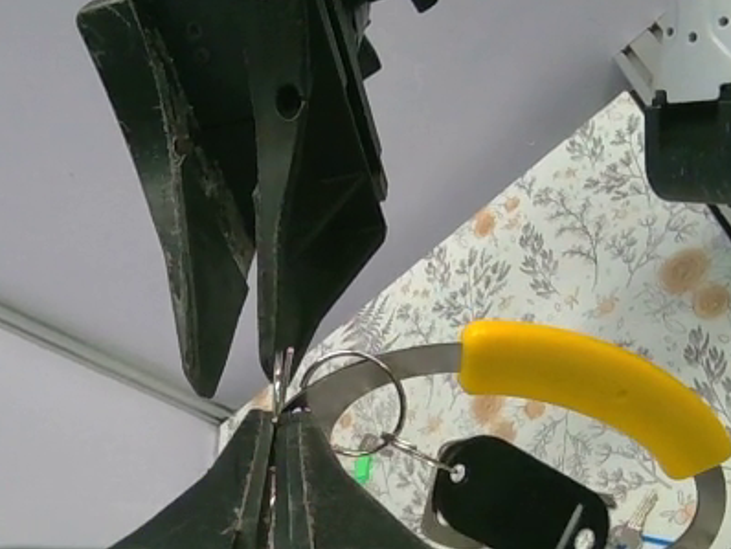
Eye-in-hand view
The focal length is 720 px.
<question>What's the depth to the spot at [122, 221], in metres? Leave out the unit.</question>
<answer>0.866</answer>
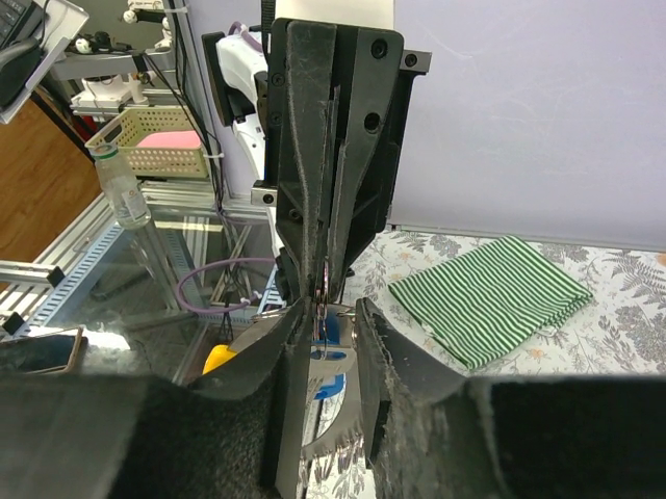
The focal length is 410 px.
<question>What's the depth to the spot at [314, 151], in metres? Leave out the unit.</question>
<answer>0.173</answer>
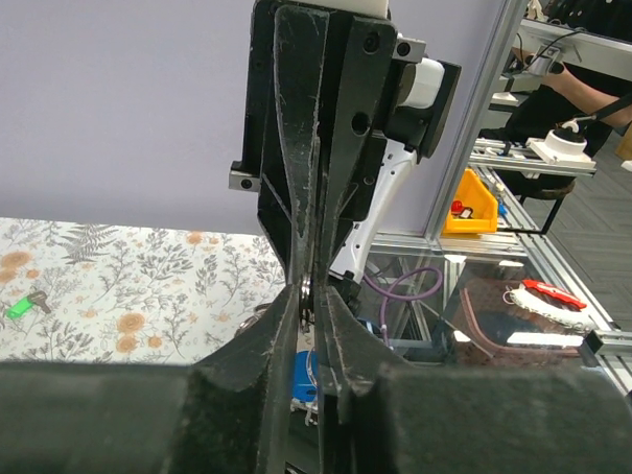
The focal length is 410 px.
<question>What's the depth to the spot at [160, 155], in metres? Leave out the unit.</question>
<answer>0.772</answer>
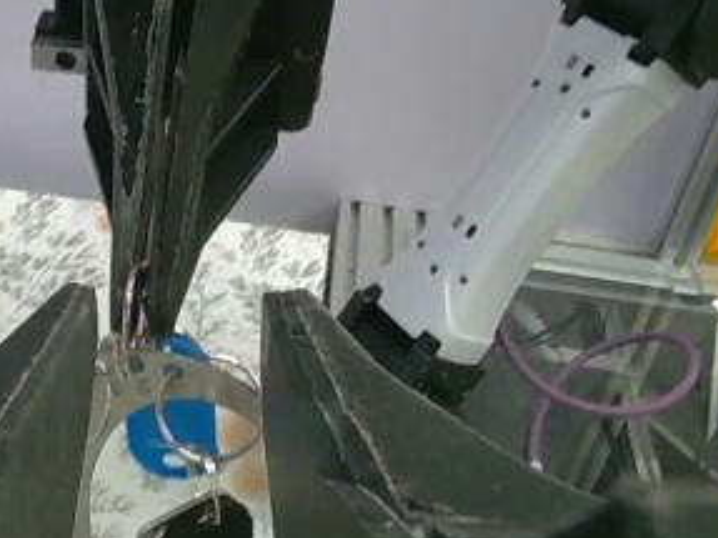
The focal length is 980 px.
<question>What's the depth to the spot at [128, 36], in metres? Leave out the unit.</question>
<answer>0.199</answer>
